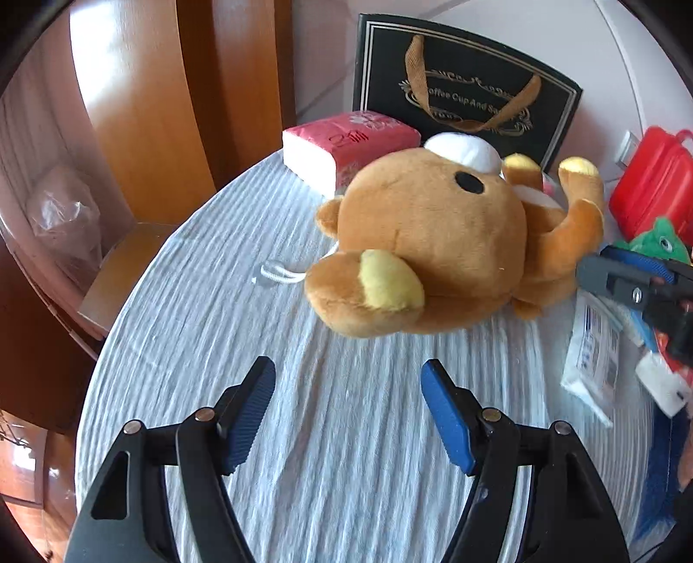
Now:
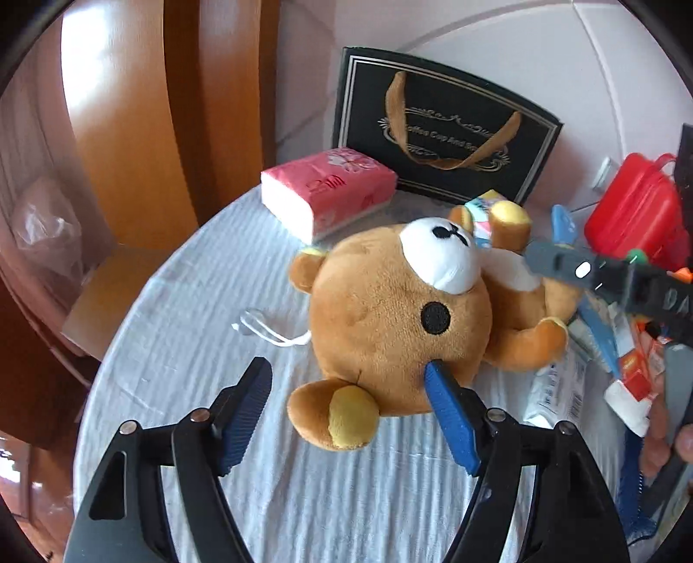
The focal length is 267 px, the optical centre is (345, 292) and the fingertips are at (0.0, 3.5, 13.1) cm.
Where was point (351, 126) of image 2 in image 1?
[372, 90]
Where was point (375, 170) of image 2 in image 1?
[398, 128]
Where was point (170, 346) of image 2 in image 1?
[184, 301]
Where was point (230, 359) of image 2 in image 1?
[246, 312]
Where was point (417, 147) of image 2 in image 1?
[439, 109]
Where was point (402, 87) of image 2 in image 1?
[421, 48]
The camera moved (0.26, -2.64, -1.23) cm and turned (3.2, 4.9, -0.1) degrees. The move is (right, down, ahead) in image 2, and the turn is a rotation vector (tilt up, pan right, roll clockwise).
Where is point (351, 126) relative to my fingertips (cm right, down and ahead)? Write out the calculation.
Same point in image 1: (372, 90)
Lens distortion: too large to triangulate
Estimated depth ≈ 26.8 cm
Right of the camera ≈ 0.7 cm
Down from the camera ≈ -19.5 cm
Offset = (right, down, depth) − fingertips = (0.7, -19.5, 26.8) − (0.0, 3.5, 13.1) = (0.7, -23.0, 13.7) cm
Between the fingers? no
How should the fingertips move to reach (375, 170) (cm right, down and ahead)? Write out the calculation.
Same point in image 1: (398, 128)
Lens distortion: too large to triangulate
Estimated depth ≈ 25.4 cm
Right of the camera ≈ 3.1 cm
Down from the camera ≈ -12.6 cm
Offset = (right, down, depth) − fingertips = (3.1, -12.6, 25.4) − (0.0, 3.5, 13.1) = (3.1, -16.1, 12.3) cm
Between the fingers? no
